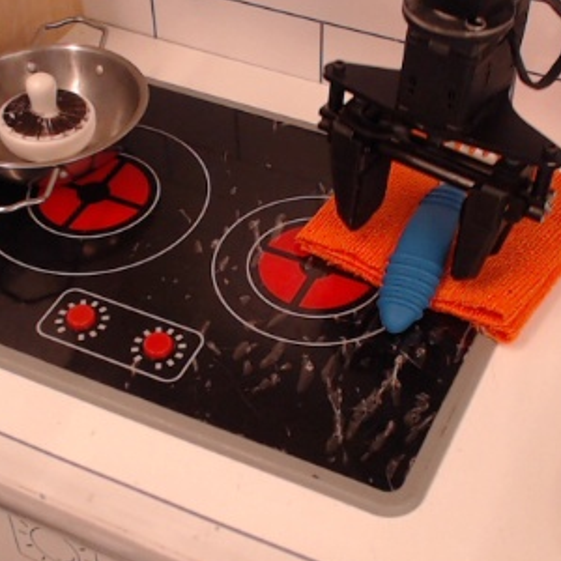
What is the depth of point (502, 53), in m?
0.42
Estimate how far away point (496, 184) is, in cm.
42.7
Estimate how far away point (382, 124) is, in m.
0.46
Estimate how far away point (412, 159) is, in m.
0.45
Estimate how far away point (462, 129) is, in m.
0.42
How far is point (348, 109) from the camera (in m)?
0.46
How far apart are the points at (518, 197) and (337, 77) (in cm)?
8.6
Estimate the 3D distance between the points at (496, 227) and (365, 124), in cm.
6.8
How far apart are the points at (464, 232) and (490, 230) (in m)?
0.01
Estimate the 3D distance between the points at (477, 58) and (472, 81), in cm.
0.9
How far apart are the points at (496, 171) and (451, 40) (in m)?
0.06
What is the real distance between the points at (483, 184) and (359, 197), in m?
0.06
